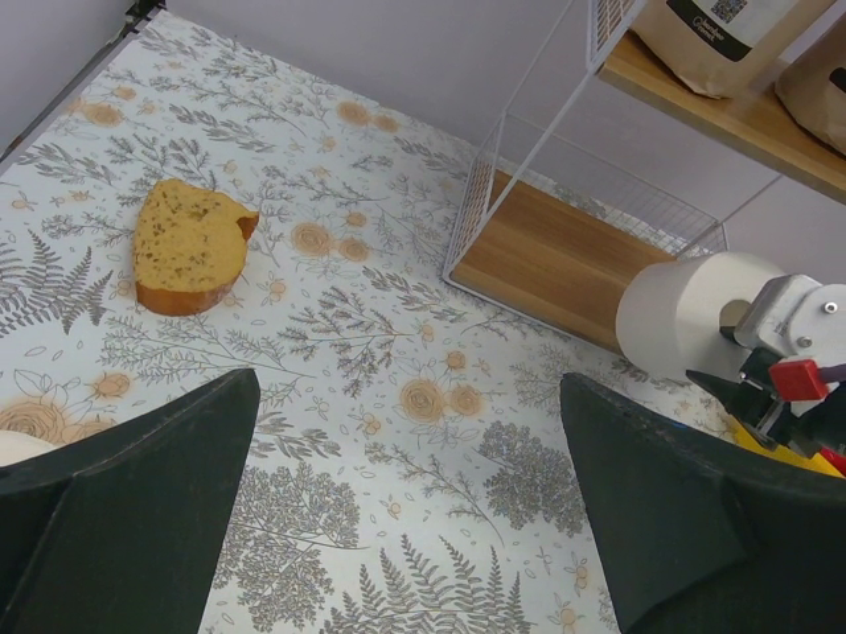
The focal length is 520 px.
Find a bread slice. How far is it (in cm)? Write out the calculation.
Pixel: (192, 231)
Edge pixels: (135, 236), (241, 269)
Size in the image = √((241 − 135)² + (269 − 236)²) = 111 px
True size ≈ 8.2 cm
Distance from the camera = focal length × true size / size in the image = 520 × 8.2 / 111 = 38.4 cm
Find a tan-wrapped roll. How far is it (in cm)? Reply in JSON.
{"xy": [812, 85], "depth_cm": 36.8}
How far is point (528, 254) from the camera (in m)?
0.563
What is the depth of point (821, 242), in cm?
71.1
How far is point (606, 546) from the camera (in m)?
0.115
